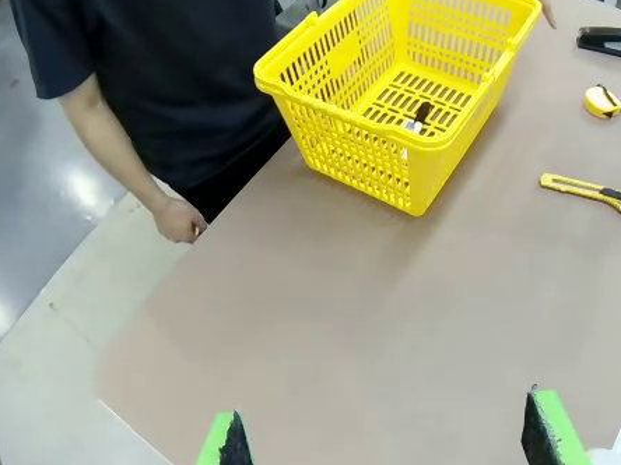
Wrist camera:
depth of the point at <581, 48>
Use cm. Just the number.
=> 83.5
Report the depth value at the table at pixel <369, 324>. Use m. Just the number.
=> 0.593
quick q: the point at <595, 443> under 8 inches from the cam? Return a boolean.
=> False
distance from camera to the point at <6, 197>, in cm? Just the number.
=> 211.7
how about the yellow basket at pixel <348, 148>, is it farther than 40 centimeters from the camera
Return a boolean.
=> True
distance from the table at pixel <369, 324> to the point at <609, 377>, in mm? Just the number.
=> 301
